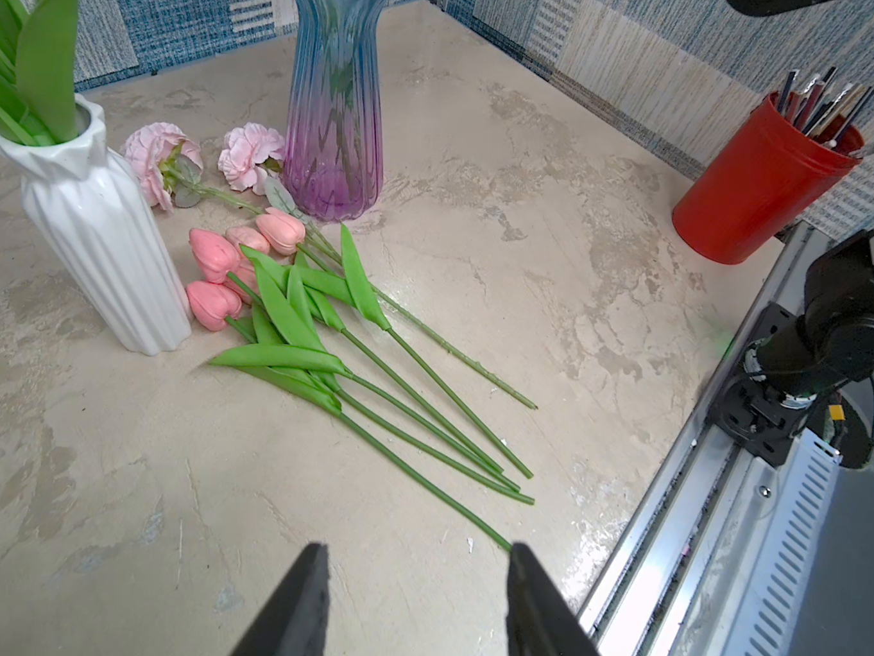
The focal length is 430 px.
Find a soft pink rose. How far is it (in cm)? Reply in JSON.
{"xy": [255, 144], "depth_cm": 44.4}
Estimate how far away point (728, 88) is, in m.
0.611
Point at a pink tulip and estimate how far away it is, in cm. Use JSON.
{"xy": [212, 302], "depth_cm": 35.1}
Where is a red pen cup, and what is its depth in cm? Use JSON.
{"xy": [772, 171], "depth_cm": 45.6}
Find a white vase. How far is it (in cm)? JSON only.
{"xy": [84, 203], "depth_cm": 23.5}
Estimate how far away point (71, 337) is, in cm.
35.1
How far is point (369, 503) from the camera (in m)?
0.324
